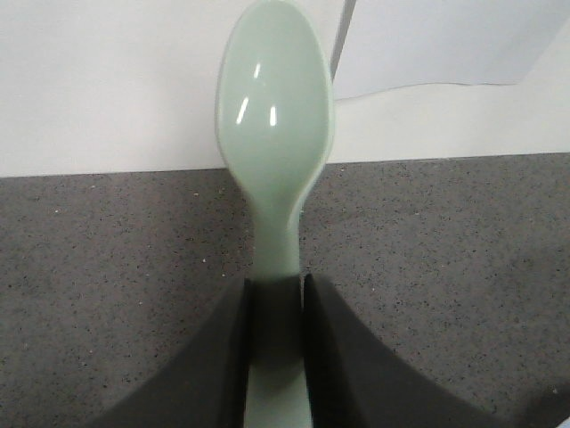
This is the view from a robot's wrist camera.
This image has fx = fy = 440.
Question: How far do you reckon the spot at (250, 61) is from the spot at (564, 364)? (in inches) Return JSON.
Answer: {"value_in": 15.9}

Question: How far back from the lens is the spot at (468, 50)? (in inches) Return JSON.
Answer: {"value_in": 15.8}

Question: Between the spot at (455, 96) and the spot at (504, 262), how far is it? (in inches) Return JSON.
Answer: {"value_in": 6.9}

Question: Is the spot at (557, 142) less than 11 inches out from the lens? Return JSON.
Answer: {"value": false}

Question: Please compare the spot at (455, 96) and the spot at (564, 364) and say which is nearer to the camera. Return JSON.
Answer: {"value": "spot at (564, 364)"}

